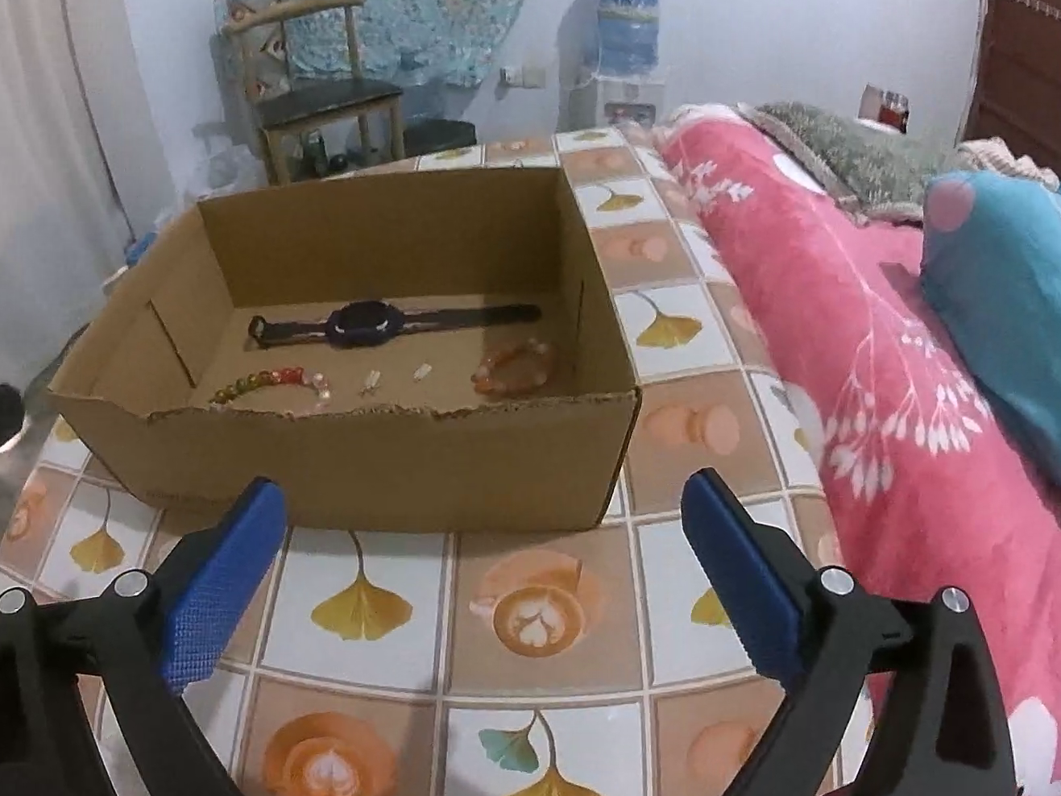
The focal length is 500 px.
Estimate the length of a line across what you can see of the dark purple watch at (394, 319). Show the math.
True span ≈ 20.4 cm
Edge pixels: (253, 339), (501, 305)
Apparent span = √((501 − 253)² + (339 − 305)²) = 250 px
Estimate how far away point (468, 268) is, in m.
0.391
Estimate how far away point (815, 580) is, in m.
0.060
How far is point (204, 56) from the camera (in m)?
1.423
